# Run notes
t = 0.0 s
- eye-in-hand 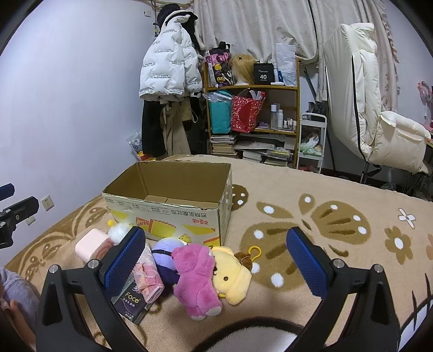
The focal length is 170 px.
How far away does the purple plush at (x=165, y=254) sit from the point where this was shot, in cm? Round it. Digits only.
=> 24
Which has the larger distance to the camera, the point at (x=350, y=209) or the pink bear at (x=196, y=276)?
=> point at (x=350, y=209)
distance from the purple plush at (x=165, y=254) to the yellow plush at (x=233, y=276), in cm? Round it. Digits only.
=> 11
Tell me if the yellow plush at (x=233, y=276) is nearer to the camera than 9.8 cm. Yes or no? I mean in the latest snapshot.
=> no
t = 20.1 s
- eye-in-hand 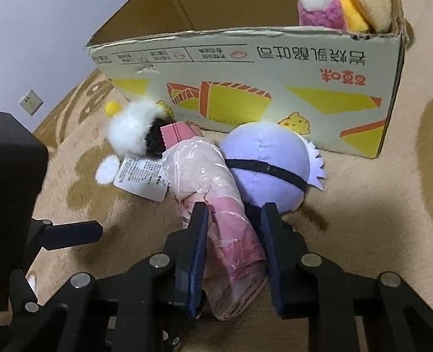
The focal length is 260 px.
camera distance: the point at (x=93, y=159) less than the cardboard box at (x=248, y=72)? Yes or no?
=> no
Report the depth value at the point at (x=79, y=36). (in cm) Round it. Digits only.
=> 93
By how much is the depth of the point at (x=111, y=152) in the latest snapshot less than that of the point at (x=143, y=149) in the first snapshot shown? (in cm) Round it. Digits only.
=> 96
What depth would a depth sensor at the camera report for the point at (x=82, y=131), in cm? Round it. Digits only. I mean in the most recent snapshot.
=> 32
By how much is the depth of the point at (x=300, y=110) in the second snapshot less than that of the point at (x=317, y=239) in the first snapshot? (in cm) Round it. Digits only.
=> 12
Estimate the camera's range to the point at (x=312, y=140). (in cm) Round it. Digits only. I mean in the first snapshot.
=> 103
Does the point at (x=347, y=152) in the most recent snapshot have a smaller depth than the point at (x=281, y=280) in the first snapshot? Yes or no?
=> yes
